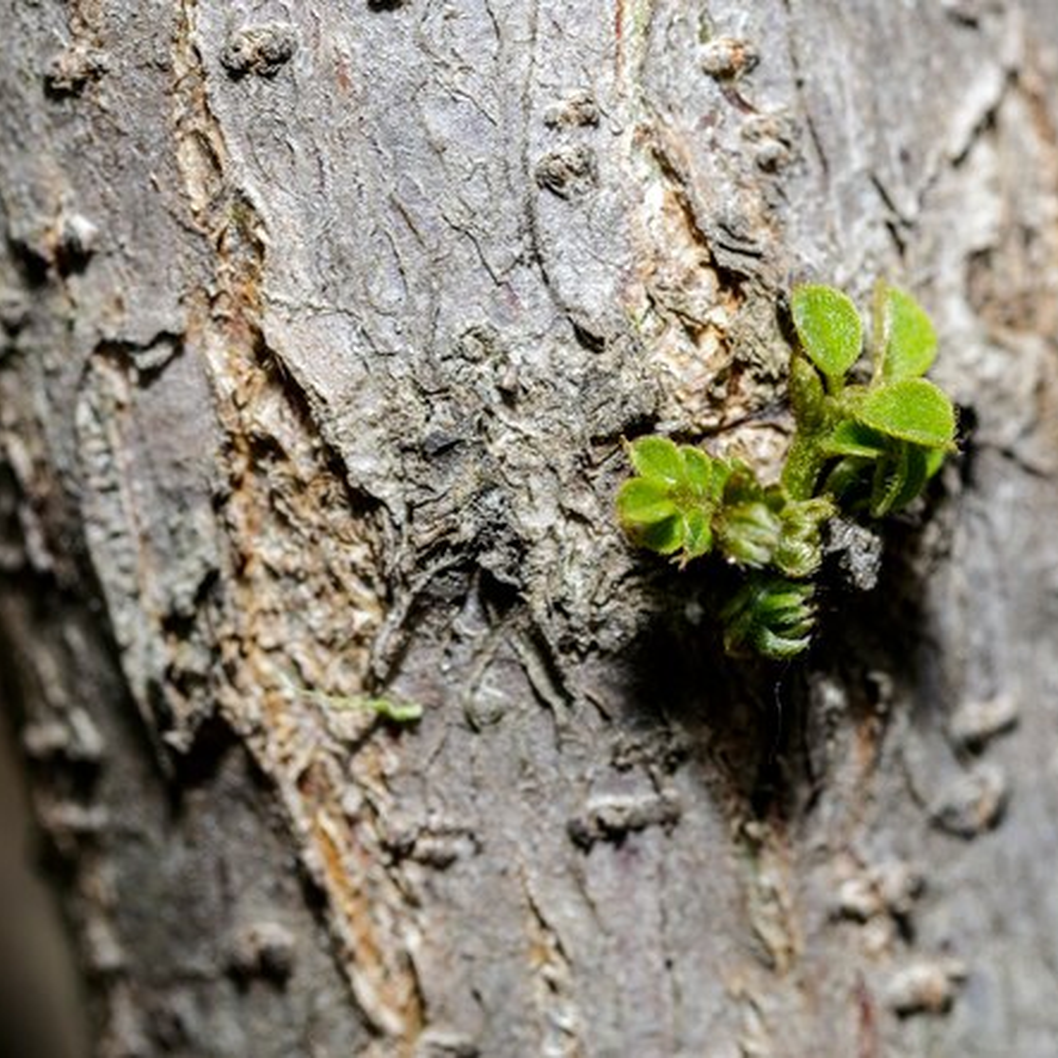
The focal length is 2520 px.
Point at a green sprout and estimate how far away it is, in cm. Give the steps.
Pixel: (817, 466)
Endpoints: (722, 619), (927, 318)
Span in pixels = sqrt((927 - 722)^2 + (619 - 318)^2) = 364 px
Real span ≈ 2.2 cm
Distance = focal length * real span / span in pixels = 2520 * 2.2 / 364 = 15.2 cm
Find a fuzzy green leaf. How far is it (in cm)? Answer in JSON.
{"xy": [901, 335], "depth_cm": 15.7}
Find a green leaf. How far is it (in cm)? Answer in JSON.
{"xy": [908, 414], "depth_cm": 15.0}
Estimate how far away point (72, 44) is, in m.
0.157
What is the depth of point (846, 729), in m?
0.167
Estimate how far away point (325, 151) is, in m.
0.154
